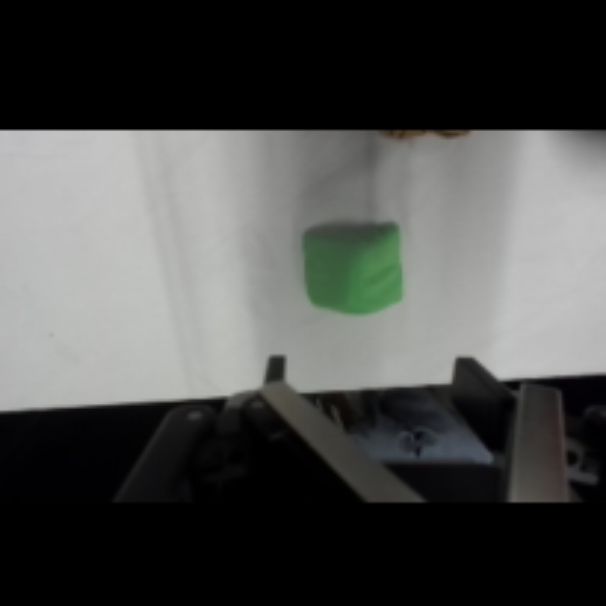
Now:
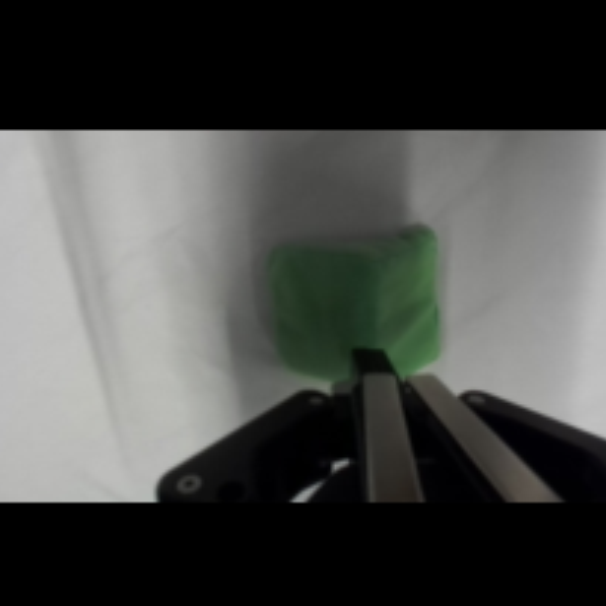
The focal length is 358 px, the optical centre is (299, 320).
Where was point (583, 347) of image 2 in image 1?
[493, 295]
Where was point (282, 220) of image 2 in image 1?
[311, 218]
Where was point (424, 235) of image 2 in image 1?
[391, 229]
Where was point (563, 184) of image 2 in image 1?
[477, 197]
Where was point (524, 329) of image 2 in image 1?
[455, 283]
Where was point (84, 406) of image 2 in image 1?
[194, 325]
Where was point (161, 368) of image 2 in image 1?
[238, 303]
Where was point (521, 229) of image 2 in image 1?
[452, 223]
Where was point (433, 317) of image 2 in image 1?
[397, 275]
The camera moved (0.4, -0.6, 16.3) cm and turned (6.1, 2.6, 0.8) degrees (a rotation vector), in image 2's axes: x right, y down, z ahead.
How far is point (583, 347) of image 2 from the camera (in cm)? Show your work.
Same point in image 1: (493, 295)
Lens distortion: small
Corrected for the turn = (493, 295) rotated by (-6.1, -2.6, -0.8) degrees = (472, 331)
Parallax in x = 472 - 583 = -111 px
Pixels from centre = 472 - 299 = 173 px
Depth = (focal length · move right - pixels from centre · move ahead) / parallax = (358 · 0.4 - 173 · 16.3) / (-111) = (143.2 - 2819.9) / (-111) = -2676.7 / (-111) = 24.1 cm
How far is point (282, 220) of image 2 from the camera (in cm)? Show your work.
Same point in image 1: (311, 218)
Lens distortion: small
Corrected for the turn = (311, 218) rotated by (-6.1, -2.6, -0.8) degrees = (294, 258)
Parallax in y = 258 - 220 = 38 px
Pixels from centre = 258 - 320 = -62 px
Depth = (focal length · move down - pixels from centre · move ahead) / parallax = (358 · (-0.6) - (-62) · 16.3) / 38 = (-214.8 - (-1010.6)) / 38 = 795.8 / 38 = 20.9 cm
